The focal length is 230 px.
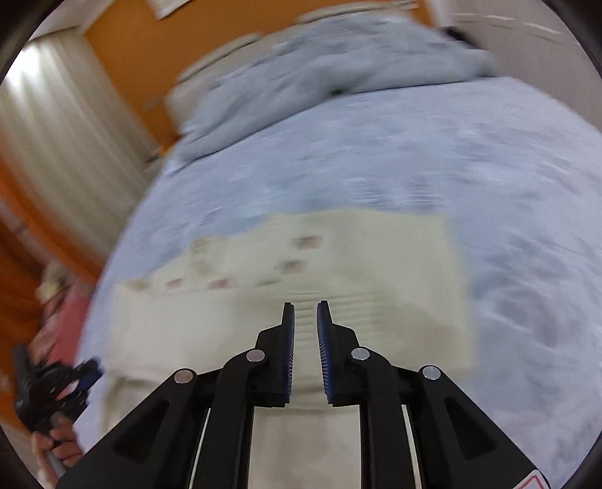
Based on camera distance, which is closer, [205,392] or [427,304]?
[205,392]

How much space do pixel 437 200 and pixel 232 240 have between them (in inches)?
11.56

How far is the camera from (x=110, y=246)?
112.4 cm

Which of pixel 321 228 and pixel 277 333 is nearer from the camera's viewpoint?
pixel 277 333

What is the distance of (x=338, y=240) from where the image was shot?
267 millimetres

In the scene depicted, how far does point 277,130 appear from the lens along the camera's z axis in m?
0.616

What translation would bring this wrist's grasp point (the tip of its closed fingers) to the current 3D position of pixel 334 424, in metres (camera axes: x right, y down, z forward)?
(0.025, 0.100, 0.019)

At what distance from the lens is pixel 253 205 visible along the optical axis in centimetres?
39.0

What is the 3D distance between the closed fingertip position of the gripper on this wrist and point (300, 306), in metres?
0.104

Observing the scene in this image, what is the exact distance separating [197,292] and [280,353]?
0.873ft

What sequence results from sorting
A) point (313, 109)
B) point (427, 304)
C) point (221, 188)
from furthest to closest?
point (313, 109) > point (221, 188) > point (427, 304)

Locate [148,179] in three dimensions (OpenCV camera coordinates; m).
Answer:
(-1.233, -0.596, 1.522)

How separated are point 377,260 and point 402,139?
0.868 feet

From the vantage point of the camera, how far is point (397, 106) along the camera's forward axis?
459 millimetres

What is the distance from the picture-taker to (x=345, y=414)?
151 mm

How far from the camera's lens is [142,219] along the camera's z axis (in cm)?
65.3

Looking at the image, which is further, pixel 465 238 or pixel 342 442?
pixel 465 238

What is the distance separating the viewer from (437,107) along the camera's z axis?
1.305ft

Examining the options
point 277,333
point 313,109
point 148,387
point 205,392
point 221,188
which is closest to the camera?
point 205,392

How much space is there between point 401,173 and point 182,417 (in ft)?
1.133

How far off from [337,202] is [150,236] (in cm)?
48.7

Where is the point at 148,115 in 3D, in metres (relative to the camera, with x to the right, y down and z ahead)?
(-1.347, -1.216, 1.463)

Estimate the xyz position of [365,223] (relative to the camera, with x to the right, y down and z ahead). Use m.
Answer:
(0.075, -0.035, 0.267)

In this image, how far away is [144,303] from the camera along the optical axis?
13.72 inches

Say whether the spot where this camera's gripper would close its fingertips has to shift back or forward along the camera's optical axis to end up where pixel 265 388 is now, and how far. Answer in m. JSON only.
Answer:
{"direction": "back", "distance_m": 0.063}

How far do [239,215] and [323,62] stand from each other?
2.002 feet

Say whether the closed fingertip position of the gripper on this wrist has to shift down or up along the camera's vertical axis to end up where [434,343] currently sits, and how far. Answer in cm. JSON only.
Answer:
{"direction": "down", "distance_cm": 3.7}
